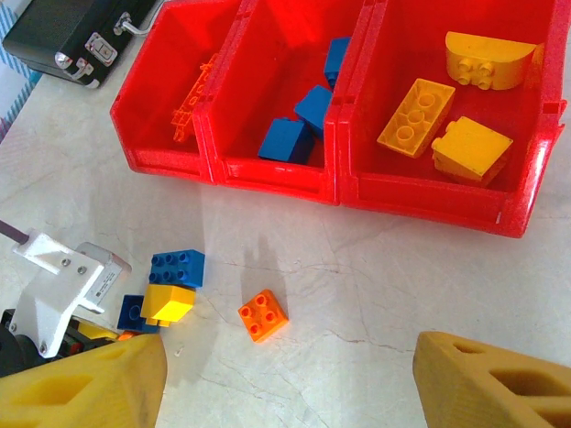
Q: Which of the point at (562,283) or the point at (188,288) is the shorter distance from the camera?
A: point at (562,283)
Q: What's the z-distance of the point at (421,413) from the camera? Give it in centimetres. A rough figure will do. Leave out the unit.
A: 23
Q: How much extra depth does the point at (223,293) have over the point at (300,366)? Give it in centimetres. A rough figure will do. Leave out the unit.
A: 5
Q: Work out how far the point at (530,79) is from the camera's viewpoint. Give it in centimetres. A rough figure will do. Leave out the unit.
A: 25
